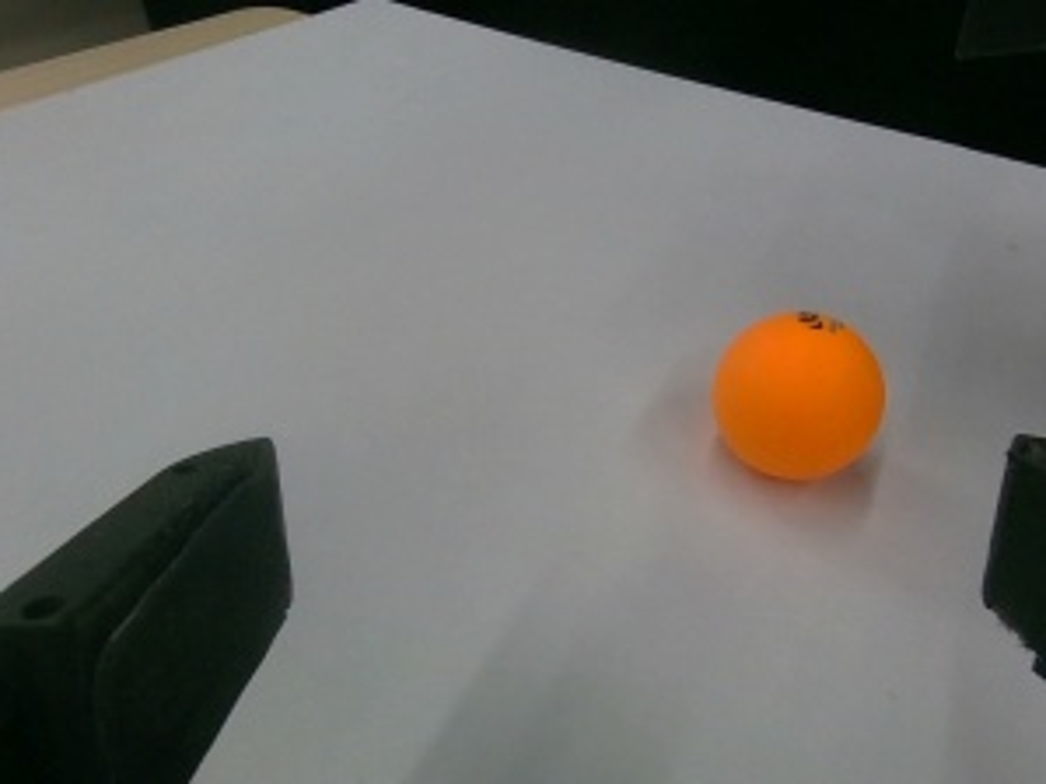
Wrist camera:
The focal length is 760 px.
Does the orange ball at column 799, row 379 measure less than 2 centimeters from side to side? no
How far does the orange ball at column 799, row 379 lie from the point of view of this shot? I need it in centimeters. Leave out the unit. 16.7
